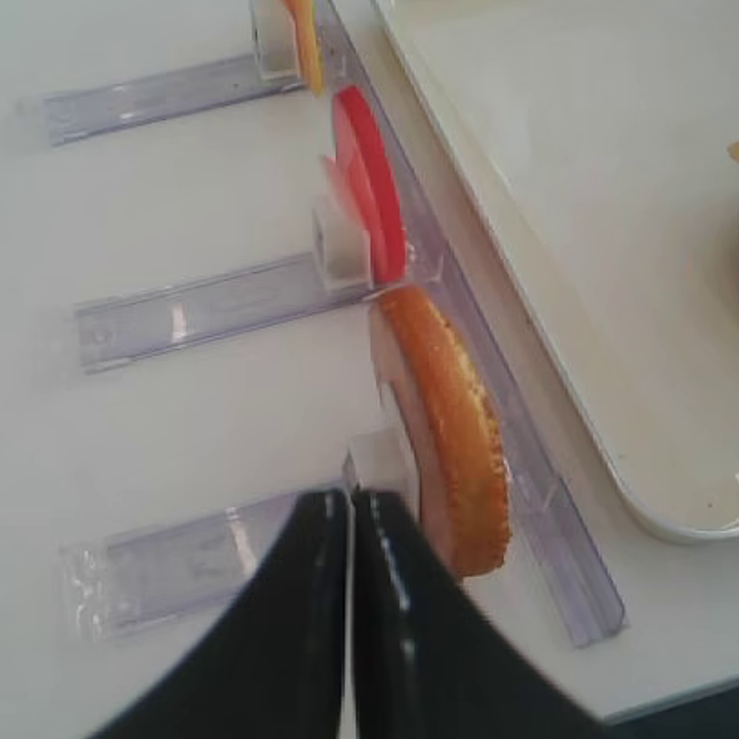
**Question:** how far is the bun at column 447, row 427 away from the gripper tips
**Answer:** 0.145 m away.

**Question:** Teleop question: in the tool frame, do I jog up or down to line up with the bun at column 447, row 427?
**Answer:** You'd move down.

